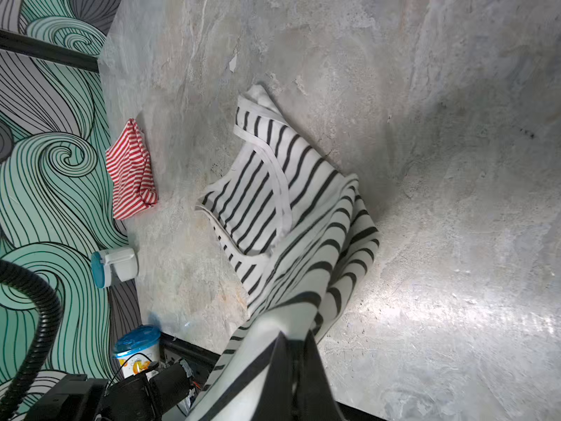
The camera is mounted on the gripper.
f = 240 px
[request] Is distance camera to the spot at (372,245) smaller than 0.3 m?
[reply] Yes.
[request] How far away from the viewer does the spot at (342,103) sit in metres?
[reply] 0.217
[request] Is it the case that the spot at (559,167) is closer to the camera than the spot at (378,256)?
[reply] Yes.
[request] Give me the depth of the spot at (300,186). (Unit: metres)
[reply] 0.250
